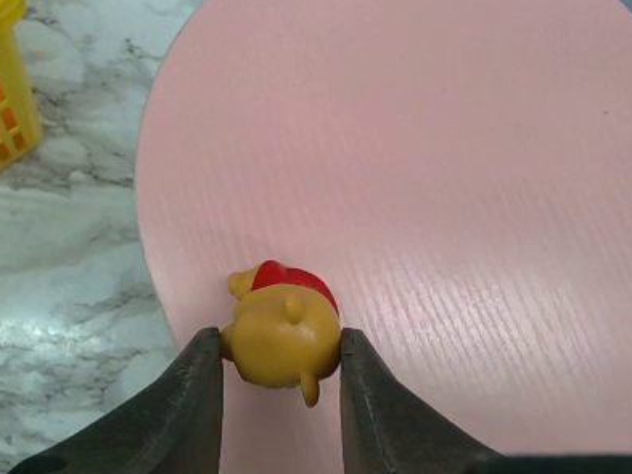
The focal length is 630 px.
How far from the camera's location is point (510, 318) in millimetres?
187

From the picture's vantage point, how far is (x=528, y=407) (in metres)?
0.182

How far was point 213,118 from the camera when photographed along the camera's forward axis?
0.187m

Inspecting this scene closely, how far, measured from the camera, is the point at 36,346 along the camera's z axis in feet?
1.640

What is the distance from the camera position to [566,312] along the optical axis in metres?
0.190

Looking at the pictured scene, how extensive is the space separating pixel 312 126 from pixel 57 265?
39.2 centimetres

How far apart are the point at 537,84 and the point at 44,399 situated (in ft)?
1.456

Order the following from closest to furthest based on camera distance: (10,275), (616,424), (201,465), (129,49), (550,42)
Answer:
(201,465)
(616,424)
(550,42)
(10,275)
(129,49)

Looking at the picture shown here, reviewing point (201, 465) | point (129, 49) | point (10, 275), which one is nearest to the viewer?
point (201, 465)

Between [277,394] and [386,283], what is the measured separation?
0.146ft

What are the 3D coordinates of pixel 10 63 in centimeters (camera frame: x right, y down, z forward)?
(-18.4, -10.4, 37.9)

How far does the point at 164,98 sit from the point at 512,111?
10.8 cm

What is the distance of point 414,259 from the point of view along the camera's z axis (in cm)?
18.7

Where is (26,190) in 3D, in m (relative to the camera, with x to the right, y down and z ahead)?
(-0.242, -0.039, 0.524)

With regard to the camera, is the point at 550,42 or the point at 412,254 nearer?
the point at 412,254

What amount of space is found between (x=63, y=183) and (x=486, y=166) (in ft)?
1.404

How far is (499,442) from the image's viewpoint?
17.9 cm

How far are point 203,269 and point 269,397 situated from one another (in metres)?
0.040

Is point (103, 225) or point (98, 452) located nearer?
point (98, 452)

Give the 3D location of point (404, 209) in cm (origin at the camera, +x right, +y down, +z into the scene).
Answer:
(2.6, -0.8, 19.0)

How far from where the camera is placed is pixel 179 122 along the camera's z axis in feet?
0.609

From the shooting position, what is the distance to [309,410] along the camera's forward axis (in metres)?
0.175

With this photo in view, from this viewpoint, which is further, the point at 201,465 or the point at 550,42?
the point at 550,42
